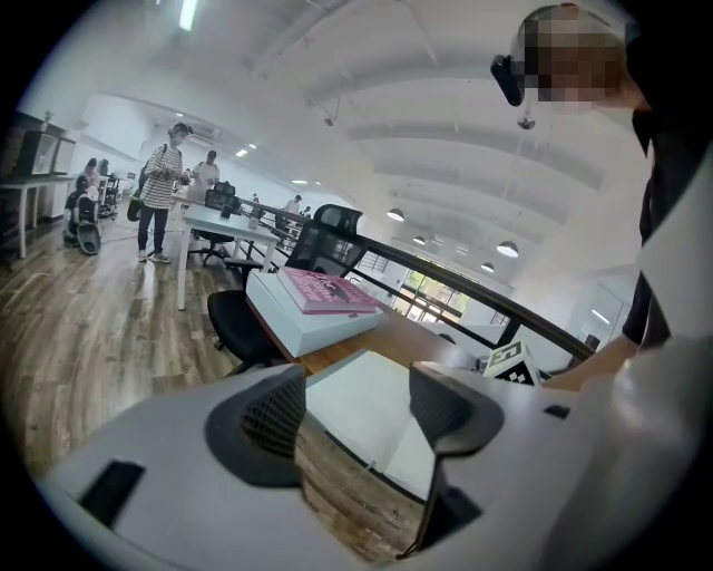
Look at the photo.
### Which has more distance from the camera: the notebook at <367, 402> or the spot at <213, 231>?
It's the spot at <213, 231>.

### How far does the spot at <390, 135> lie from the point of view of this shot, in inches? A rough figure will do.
Approximately 118 inches.

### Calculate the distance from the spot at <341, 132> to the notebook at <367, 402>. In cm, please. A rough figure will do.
Close to 516 centimetres.

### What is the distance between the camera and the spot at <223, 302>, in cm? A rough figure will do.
The spot at <223, 302> sits about 72 centimetres away.

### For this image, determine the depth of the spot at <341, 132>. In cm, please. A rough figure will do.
Somewhere near 341 centimetres.

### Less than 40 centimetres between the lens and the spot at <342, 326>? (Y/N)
Y

